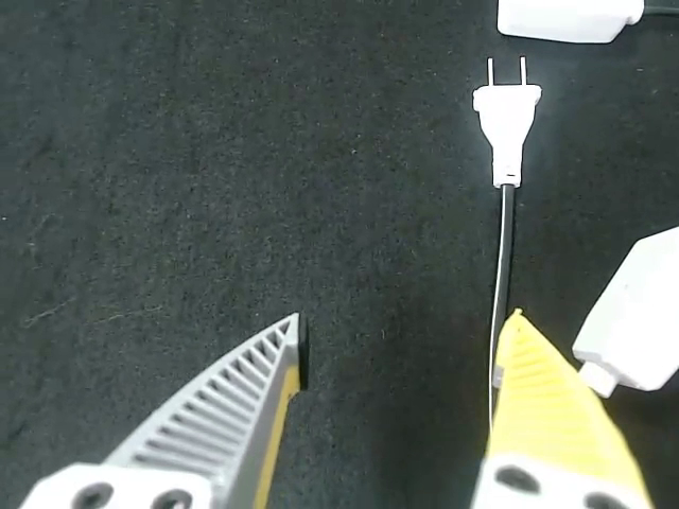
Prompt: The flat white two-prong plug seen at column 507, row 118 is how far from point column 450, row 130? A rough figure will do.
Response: 2 cm

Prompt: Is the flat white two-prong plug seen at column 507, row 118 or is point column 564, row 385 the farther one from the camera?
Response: the flat white two-prong plug seen at column 507, row 118

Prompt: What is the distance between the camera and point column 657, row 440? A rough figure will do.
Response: 16 cm

